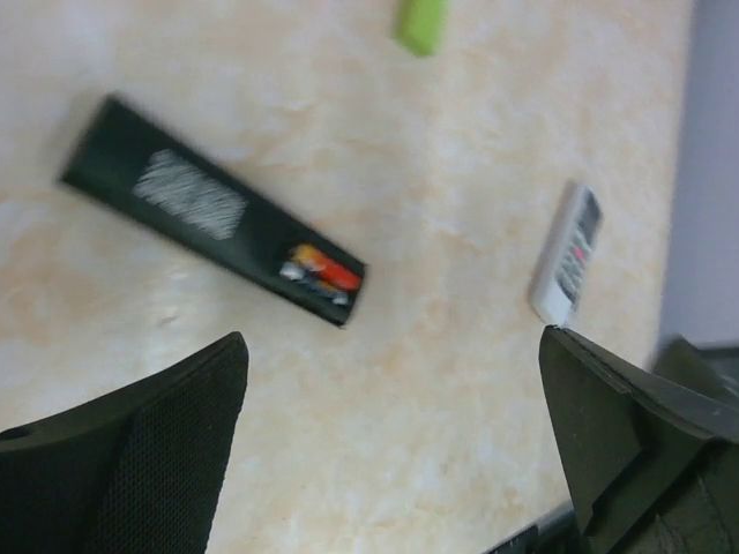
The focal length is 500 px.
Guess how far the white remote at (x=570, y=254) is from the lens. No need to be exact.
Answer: About 0.44 meters.
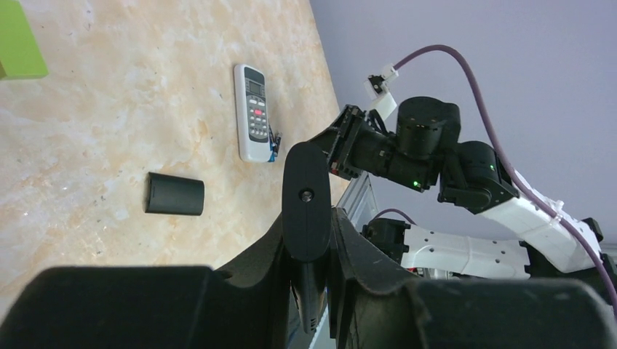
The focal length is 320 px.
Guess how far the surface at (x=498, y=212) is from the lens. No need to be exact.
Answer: About 0.40 meters.
